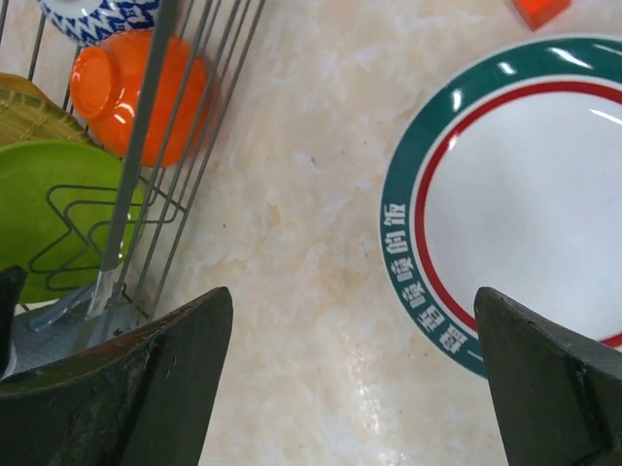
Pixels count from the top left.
Is the woven plate at (2, 116) located at the right of the gripper, in this picture? Answer: No.
Sideways adjustment for the smooth orange-red bowl at (111, 63)? Reply in plain English. Answer: Lining my fingers up with the smooth orange-red bowl at (111, 63) takes a sideways move of 17.4 cm left.
What's the forward offset of the smooth orange-red bowl at (111, 63) from the fingertips along the tool axis? Reply in plain English. Answer: The approach depth from the fingertips to the smooth orange-red bowl at (111, 63) is about 20.1 cm.
